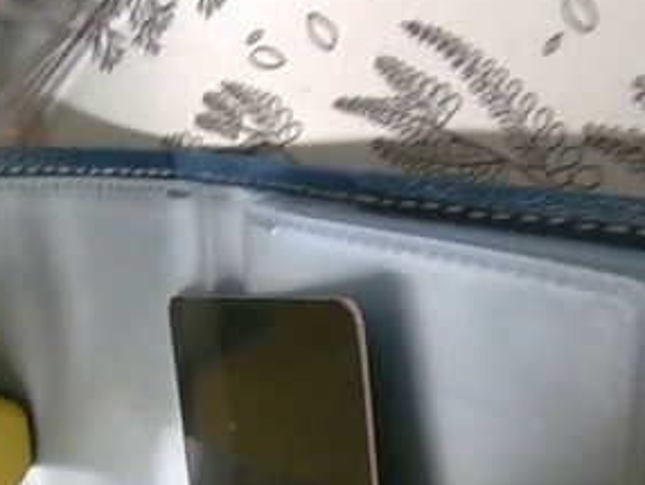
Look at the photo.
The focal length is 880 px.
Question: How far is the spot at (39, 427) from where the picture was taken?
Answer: 0.158 meters

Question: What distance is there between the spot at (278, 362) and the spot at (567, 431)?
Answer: 0.035 meters

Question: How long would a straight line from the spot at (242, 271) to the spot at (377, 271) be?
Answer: 0.025 meters

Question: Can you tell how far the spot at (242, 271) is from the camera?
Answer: 0.119 meters

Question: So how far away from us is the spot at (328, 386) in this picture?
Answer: 0.098 meters

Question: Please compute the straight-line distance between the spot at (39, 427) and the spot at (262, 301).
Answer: 0.074 meters

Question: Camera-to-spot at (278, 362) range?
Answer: 0.104 meters

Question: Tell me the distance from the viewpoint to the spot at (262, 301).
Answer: 0.105 meters

